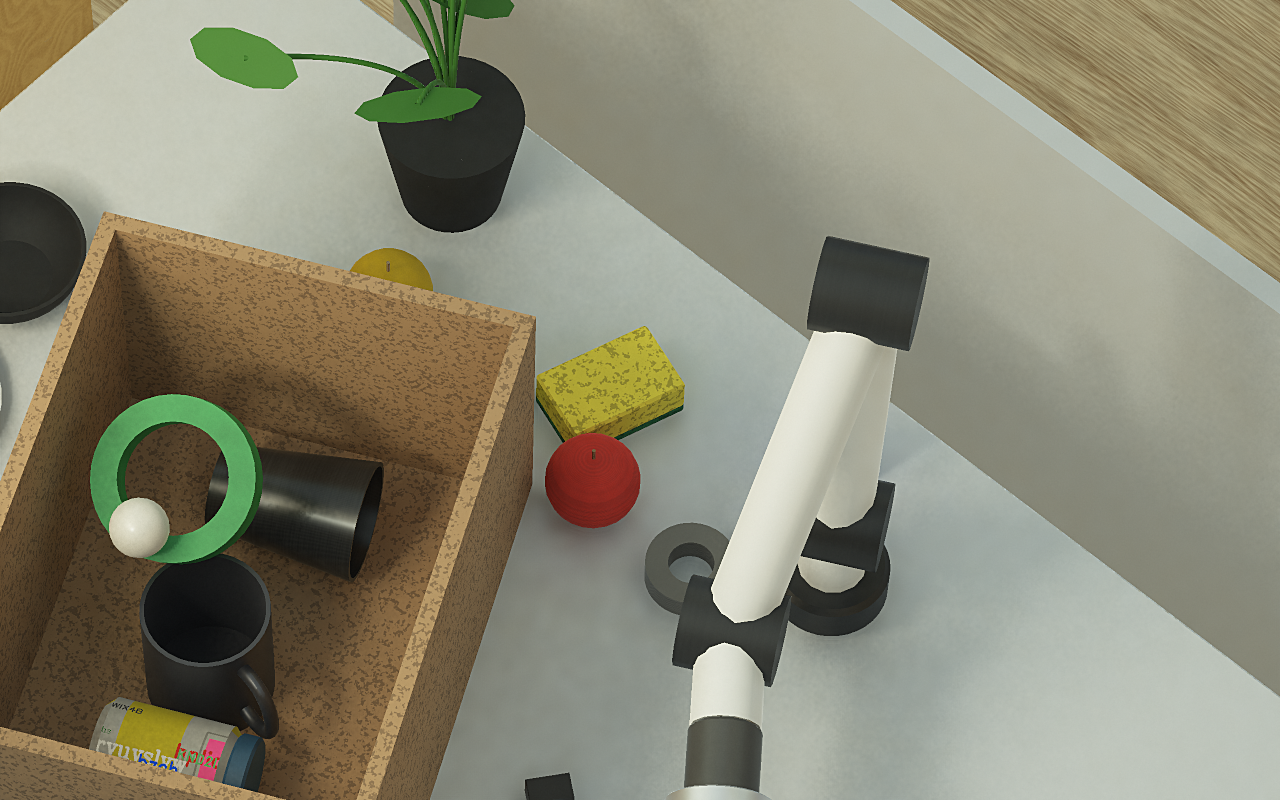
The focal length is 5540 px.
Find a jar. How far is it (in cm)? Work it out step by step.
Location: (180, 743)
Edge pixels: (97, 721), (263, 763)
Apparent size = sqrt((263 - 97)^2 + (763 - 721)^2) = 171 px
Actual size: about 11.4 cm
Distance = focal length * actual size / apparent size = 5540 * 11.4 / 171 = 369.3 cm
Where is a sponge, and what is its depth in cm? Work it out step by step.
Location: (611, 388)
Edge pixels: (549, 421), (671, 364)
Apparent size = sqrt((671 - 549)^2 + (421 - 364)^2) = 135 px
Actual size: about 9.5 cm
Distance = focal length * actual size / apparent size = 5540 * 9.5 / 135 = 389.9 cm
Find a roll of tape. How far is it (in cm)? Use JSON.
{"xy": [675, 549], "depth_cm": 381.3}
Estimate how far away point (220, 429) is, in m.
3.672
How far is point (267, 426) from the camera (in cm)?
386.2
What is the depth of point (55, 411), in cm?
364.7
